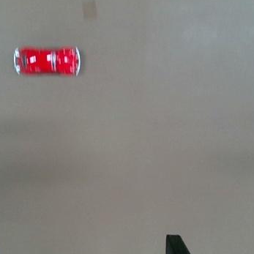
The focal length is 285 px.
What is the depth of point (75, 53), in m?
0.49
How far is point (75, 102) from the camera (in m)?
0.53
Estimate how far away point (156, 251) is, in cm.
59.0
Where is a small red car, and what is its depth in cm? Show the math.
Location: (47, 61)
Opposite edges: (13, 61), (80, 61)
Apparent size = 80 - 13 = 67 px
True size ≈ 12.1 cm
Depth = focal length * true size / apparent size = 285 * 12.1 / 67 = 51.5 cm
